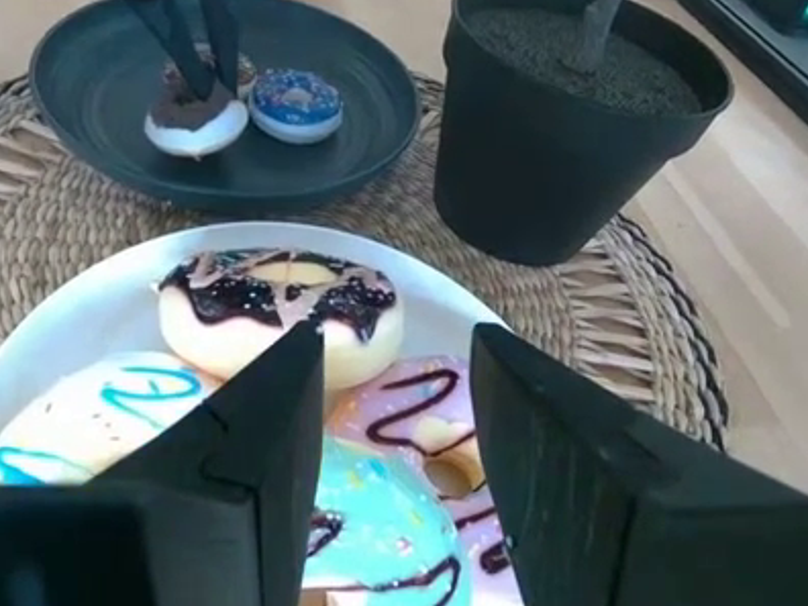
### Bucketing x into two bins where bin 0 is the right half, which does the part of the white plate near 96,319 fall in, column 1 or column 0?
column 1

### From the camera's own point of view, is the black plate near 96,64 toward its left or right?
left

